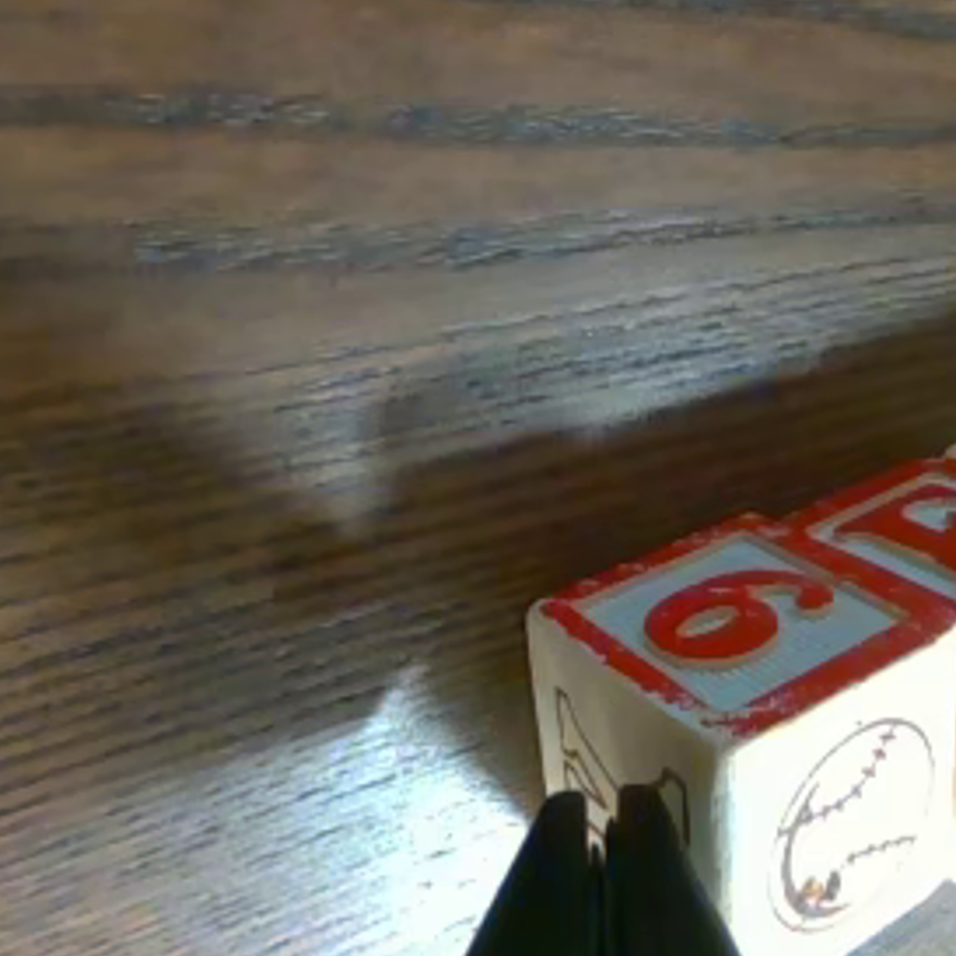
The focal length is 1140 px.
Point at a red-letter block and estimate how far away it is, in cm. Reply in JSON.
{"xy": [744, 684], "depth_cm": 9.4}
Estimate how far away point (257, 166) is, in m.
0.083
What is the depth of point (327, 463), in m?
0.093
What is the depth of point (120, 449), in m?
0.083
